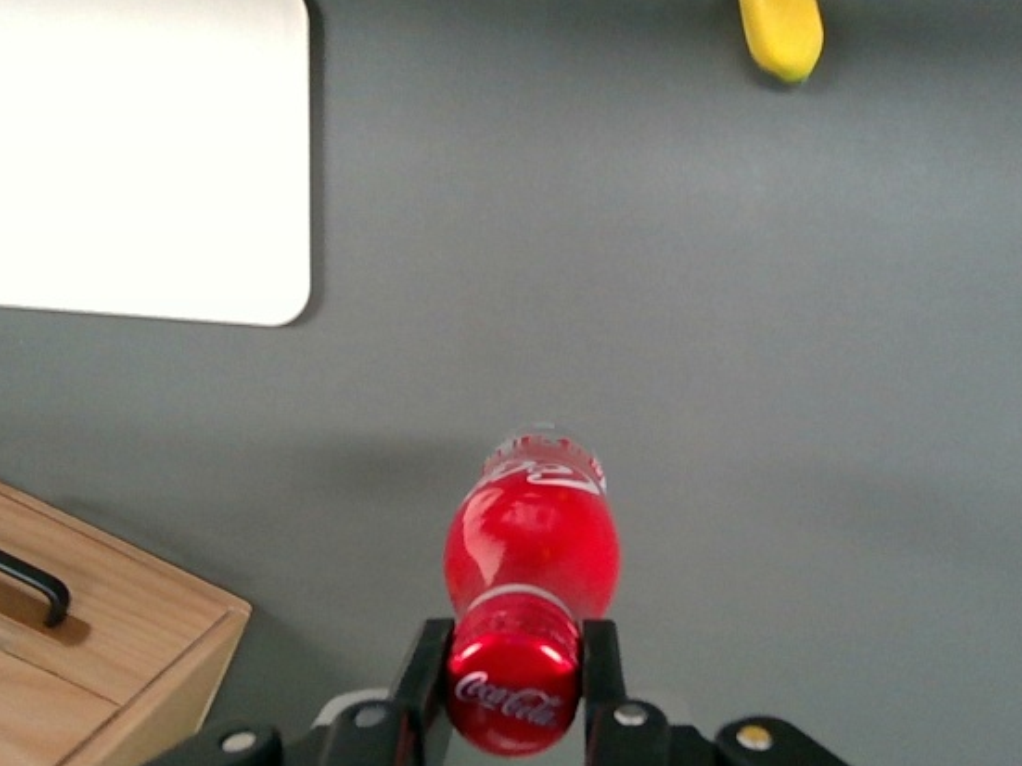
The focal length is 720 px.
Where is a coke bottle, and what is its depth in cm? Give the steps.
Location: (531, 561)
Endpoints: (447, 589), (613, 589)
Size in the image = 613 - 447 = 166 px
True size ≈ 4.1 cm
Distance = focal length * true size / size in the image = 720 * 4.1 / 166 = 17.8 cm
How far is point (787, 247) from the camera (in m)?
0.56
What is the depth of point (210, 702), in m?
0.64
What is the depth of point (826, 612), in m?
0.62
